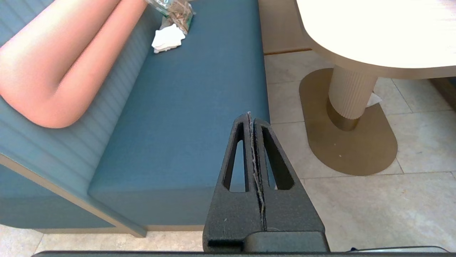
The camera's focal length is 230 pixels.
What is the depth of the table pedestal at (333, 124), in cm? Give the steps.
True size ≈ 39.8 cm
Endpoints: (307, 133), (382, 110)
Size in pixels = √((382 - 307)² + (133 - 110)²) = 78 px
Distance from the camera = focal length · true size / size in pixels = 230 · 39.8 / 78 = 117.4 cm
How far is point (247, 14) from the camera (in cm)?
114.2
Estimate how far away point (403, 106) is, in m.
1.15
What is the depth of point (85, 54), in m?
0.70
